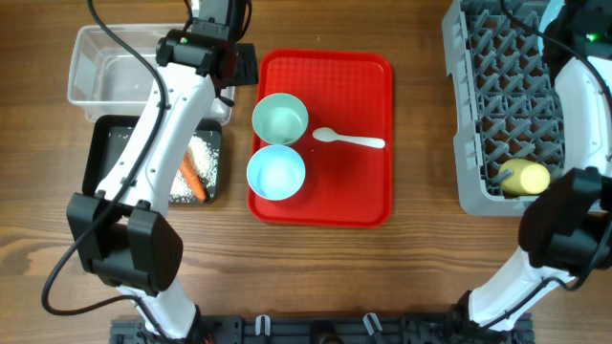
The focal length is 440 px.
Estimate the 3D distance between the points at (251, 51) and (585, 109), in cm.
49.1
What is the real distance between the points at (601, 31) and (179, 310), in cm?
70.4
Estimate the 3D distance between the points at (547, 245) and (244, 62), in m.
0.503
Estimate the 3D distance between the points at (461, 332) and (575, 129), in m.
0.361
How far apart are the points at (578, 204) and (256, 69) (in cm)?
50.5
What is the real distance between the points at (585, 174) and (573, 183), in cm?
2.0
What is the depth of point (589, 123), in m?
0.492
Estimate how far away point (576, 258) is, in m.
0.489
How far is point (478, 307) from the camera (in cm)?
65.9
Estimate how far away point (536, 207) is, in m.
0.512
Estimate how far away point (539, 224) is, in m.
0.495
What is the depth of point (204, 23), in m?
0.574
